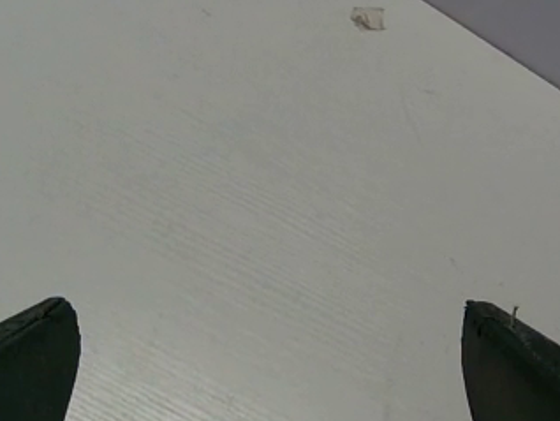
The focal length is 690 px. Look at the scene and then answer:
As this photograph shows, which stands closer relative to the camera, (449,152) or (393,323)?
(393,323)

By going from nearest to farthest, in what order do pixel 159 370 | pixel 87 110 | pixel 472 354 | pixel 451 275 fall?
pixel 472 354
pixel 159 370
pixel 87 110
pixel 451 275

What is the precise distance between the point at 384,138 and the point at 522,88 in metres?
0.14

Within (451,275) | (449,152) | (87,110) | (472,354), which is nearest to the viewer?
(472,354)

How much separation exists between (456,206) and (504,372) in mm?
350

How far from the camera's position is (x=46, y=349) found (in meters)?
0.13

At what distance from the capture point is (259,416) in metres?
0.35

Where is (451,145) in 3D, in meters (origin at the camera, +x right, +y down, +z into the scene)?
(0.119, -0.045, 0.479)

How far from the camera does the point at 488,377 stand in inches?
4.97

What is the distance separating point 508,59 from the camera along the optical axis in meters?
0.54

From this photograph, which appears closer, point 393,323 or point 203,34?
point 393,323

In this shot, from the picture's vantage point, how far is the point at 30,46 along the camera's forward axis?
396mm

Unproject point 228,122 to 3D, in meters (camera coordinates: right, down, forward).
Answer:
(-0.031, -0.053, 0.420)

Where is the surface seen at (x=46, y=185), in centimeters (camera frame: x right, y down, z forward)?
(-12.1, -1.3, 36.2)

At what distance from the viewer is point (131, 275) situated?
0.36 meters

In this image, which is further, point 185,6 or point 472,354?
point 185,6

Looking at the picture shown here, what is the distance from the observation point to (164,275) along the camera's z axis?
0.36 meters

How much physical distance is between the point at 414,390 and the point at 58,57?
0.907 feet

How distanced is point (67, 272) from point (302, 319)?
4.98 inches

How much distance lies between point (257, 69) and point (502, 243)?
19.7 centimetres

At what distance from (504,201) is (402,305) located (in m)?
0.12

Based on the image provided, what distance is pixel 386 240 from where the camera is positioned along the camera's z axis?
1.390ft

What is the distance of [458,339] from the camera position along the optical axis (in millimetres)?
411
